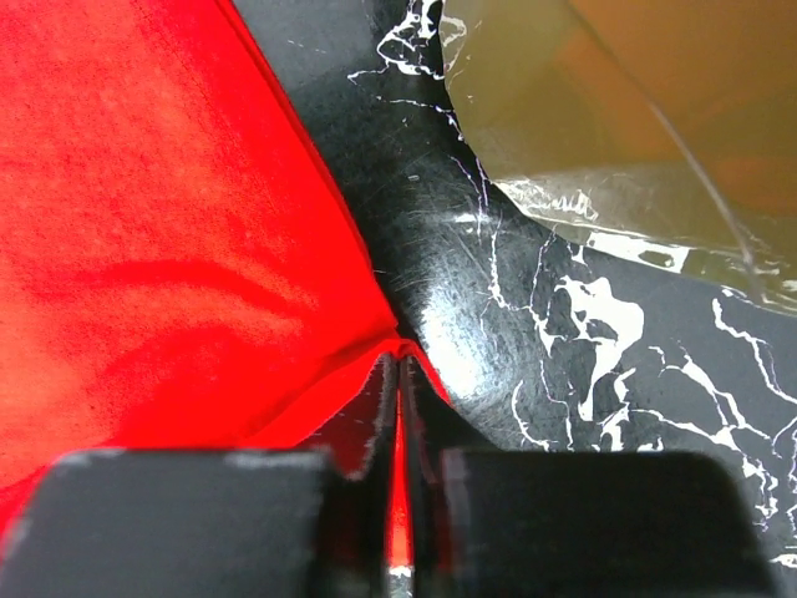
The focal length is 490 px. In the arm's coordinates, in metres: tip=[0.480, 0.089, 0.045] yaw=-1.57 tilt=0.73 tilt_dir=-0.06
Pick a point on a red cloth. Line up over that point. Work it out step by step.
Red cloth: pixel (192, 302)
Spot straight below the gripper: (393, 345)
Gap right in the image ≈ -0.071 m
Gap up in the image ≈ 0.017 m
Image right, in the arm's axes = (cos(yaw), sin(yaw)) = (cos(-1.57), sin(-1.57)) = (0.001, -1.000)
Image up, in the arm's axes = (-sin(yaw), cos(yaw)) = (1.000, 0.001)
Move = gap right * image right + gap up * image up = -0.071 * (0.001, -1.000) + 0.017 * (1.000, 0.001) = (0.017, 0.071) m
New position = tip + move = (0.480, 0.089) + (0.017, 0.071) = (0.497, 0.160) m
Distance to move = sqrt(0.017^2 + 0.071^2) = 0.073 m
Already lined up (within 0.02 m)? 0.073 >= 0.02, so no
